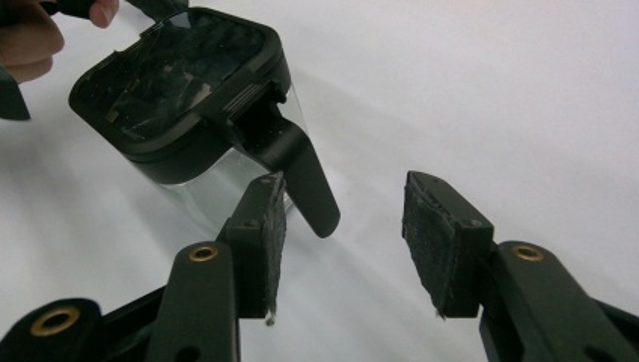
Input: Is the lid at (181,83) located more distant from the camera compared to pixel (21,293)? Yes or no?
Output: No
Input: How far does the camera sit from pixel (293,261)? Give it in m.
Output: Approximately 0.17 m
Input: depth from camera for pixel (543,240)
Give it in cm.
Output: Approximately 15 cm
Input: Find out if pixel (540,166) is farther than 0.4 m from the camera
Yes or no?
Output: No
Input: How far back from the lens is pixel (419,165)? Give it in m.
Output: Approximately 0.19 m
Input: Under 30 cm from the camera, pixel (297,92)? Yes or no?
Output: Yes
